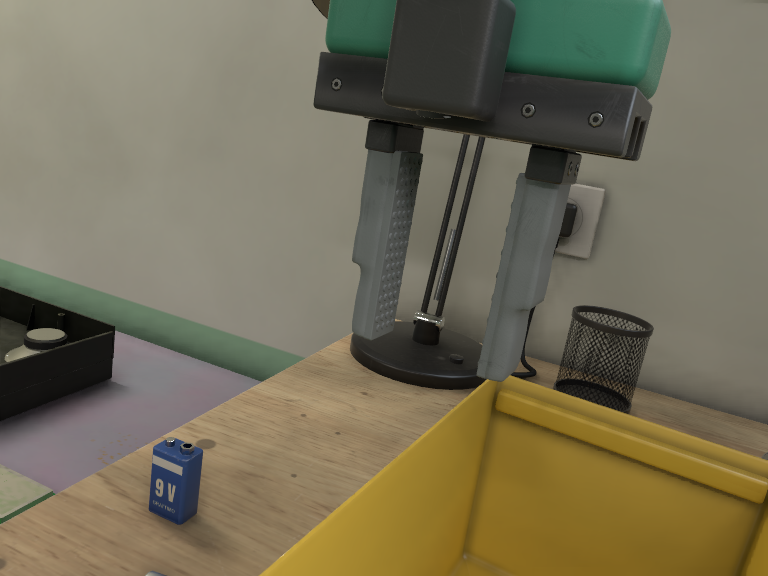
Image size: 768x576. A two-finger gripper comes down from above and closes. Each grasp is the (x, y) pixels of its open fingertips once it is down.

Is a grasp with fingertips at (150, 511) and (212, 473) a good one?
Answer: Yes

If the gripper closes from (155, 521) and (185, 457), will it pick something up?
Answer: Yes

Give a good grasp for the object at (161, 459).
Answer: [[138, 510], [208, 467]]

